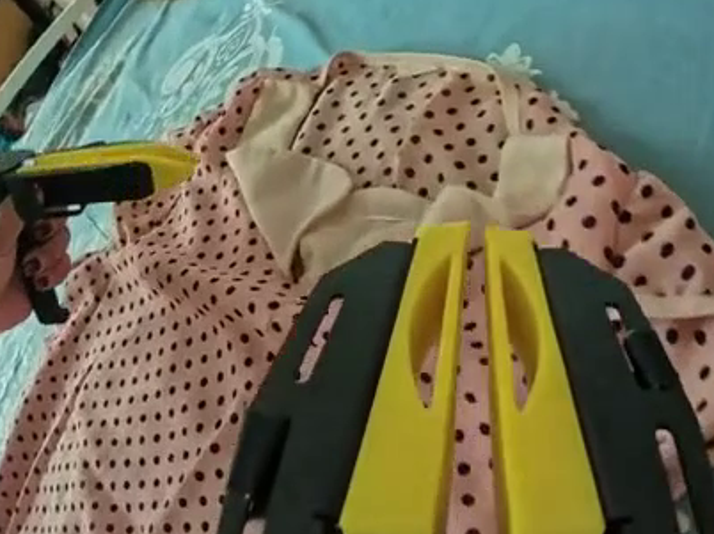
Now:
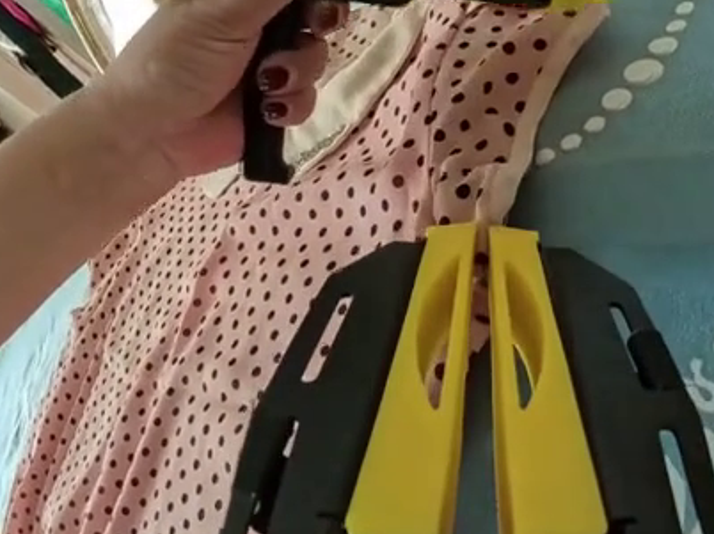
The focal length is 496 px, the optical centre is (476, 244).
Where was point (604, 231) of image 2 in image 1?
out of view
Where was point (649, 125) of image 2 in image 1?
out of view
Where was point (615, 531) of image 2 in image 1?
on the gripper
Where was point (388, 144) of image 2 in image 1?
hidden
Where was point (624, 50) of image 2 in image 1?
out of view
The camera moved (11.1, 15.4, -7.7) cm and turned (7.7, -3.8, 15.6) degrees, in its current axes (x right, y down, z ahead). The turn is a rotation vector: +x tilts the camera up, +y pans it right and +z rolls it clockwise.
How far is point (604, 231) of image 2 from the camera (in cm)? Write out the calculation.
Match in image 1: out of view, so can't triangulate
Depth ≈ 20.2 cm
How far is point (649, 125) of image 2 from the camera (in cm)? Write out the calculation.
Match in image 1: out of view, so can't triangulate
Depth ≈ 21.5 cm
